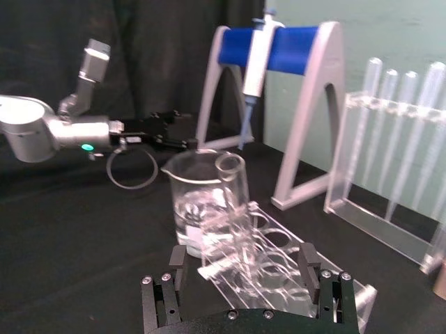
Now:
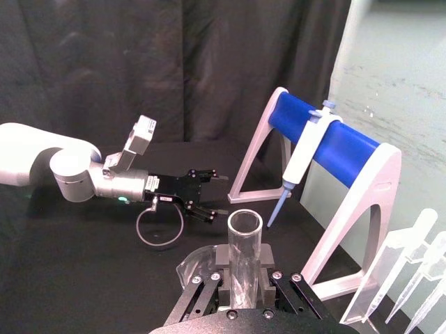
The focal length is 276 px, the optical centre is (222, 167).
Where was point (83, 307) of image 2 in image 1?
[69, 253]
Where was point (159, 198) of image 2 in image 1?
[127, 140]
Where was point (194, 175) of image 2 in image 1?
[157, 116]
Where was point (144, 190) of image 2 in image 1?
[110, 132]
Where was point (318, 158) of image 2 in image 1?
[271, 67]
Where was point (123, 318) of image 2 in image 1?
[115, 252]
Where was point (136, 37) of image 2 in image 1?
[66, 13]
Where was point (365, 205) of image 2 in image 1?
[321, 84]
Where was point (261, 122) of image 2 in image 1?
[211, 65]
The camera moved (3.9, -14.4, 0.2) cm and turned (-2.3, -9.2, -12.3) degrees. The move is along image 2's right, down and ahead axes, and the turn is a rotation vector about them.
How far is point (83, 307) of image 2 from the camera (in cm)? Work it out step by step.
Match in image 1: (69, 253)
Lens distortion: small
Corrected for the turn = (69, 253) rotated by (2.3, 9.2, 12.3) degrees = (111, 208)
Shift in y = 208 - 307 = -99 px
Pixels from centre = 208 - 167 = 41 px
Depth = (focal length * move down - pixels from centre * move ahead) / shift = (276 * (-14.4) - 41 * 0.2) / (-99) = (-3974.4 - 8.2) / (-99) = -3982.6 / (-99) = 40.2 cm
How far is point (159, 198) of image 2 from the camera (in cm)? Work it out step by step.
Match in image 1: (127, 140)
Lens distortion: small
Corrected for the turn = (127, 140) rotated by (2.3, 9.2, 12.3) degrees = (182, 116)
Shift in y = 116 - 198 = -82 px
Pixels from centre = 116 - 167 = -51 px
Depth = (focal length * move down - pixels from centre * move ahead) / shift = (276 * (-14.4) - (-51) * 0.2) / (-82) = (-3974.4 - (-10.2)) / (-82) = -3964.2 / (-82) = 48.3 cm
